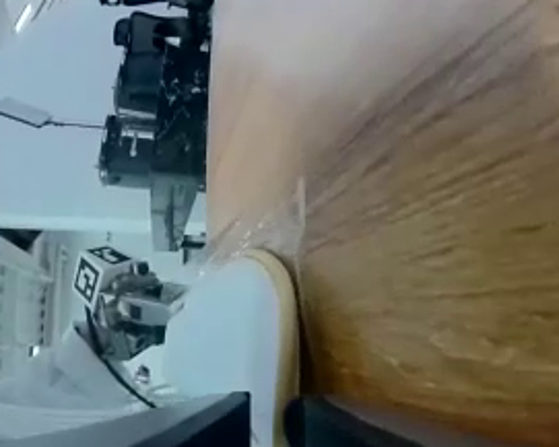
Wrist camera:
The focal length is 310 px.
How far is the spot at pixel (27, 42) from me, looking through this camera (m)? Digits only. 2.804
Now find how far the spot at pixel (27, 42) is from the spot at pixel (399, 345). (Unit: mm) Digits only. 4578
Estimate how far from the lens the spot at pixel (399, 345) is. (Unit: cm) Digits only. 8.7
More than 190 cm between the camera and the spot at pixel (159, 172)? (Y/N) N
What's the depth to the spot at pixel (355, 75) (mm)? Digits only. 115
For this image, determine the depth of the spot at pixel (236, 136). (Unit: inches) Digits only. 11.4
